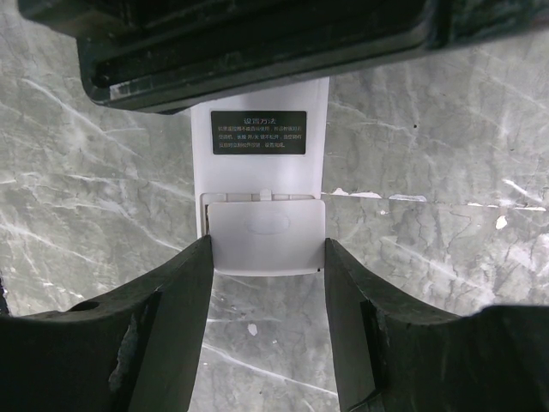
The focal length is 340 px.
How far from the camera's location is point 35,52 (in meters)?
0.137

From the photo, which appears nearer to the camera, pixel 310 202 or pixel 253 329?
pixel 310 202

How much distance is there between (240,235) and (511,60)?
0.136m

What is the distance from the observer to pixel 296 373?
7.99 inches

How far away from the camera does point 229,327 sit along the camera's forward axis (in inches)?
7.46

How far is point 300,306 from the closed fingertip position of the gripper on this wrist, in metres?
0.055

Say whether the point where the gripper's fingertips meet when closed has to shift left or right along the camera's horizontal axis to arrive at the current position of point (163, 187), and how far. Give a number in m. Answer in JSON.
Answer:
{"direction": "left", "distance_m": 0.050}

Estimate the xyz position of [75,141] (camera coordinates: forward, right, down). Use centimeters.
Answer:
(15.0, -9.2, -2.8)

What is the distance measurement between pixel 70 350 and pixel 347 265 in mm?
78

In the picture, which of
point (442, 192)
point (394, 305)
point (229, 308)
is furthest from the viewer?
point (229, 308)

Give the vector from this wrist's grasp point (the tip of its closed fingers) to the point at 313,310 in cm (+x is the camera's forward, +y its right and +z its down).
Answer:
(3.7, 2.3, 4.0)

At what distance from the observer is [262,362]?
0.654 feet

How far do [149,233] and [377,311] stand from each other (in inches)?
5.07

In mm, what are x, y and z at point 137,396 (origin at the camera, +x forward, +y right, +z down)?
(75, -32, 43)

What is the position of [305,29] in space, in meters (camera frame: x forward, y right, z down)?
(0.036, 0.003, -0.019)

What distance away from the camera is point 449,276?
0.591 ft

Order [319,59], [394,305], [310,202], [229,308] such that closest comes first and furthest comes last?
[319,59]
[394,305]
[310,202]
[229,308]

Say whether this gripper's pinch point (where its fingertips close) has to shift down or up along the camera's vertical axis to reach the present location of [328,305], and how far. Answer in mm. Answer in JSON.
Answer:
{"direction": "down", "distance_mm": 23}

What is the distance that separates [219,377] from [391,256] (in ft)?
0.412

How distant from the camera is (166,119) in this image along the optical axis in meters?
0.147

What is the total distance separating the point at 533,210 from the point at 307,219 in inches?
4.66

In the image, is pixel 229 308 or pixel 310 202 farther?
pixel 229 308

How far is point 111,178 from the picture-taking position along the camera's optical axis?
15.7cm

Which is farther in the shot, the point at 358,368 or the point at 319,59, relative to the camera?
the point at 358,368

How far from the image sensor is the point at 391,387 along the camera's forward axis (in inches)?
2.51

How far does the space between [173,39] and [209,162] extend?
0.310 ft

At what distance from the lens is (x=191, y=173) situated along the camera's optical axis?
15.7cm
